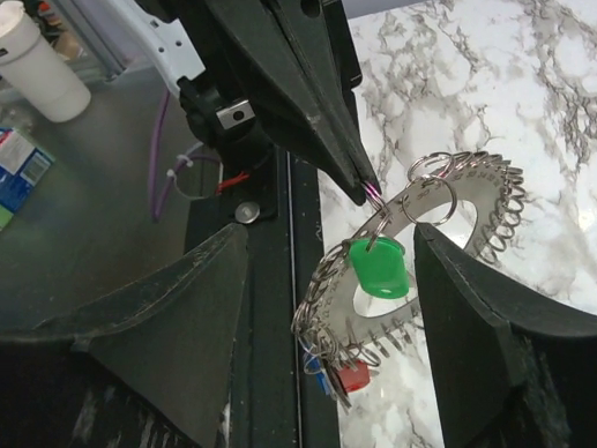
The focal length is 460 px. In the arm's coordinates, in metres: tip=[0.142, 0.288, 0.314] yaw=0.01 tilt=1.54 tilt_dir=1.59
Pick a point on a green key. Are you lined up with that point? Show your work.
Green key: at (381, 266)
Where the gripper would land if lowered straight down: (402, 412)
Gap right in the picture ≈ 0.013 m (as if seen from straight overhead; perspective puts the point's pixel left of the landing spot)
Gap up in the picture ≈ 0.006 m
Picture right, in the arm's axes = (cos(yaw), sin(yaw)) = (cos(0.01), sin(0.01)) = (1.000, 0.010)
Picture up, in the arm's axes = (-sin(yaw), cos(yaw)) = (-0.010, 1.000)
Move = gap right · picture right + gap up · picture up = 0.013 · (1.000, 0.010) + 0.006 · (-0.010, 1.000) = (0.013, 0.006) m
New position = tip + move = (0.142, 0.288) + (0.013, 0.006) = (0.155, 0.294) m
Length of the move = √(0.013² + 0.006²) = 0.014 m
Lined up (within 0.02 m)? 0.014 < 0.02, so yes
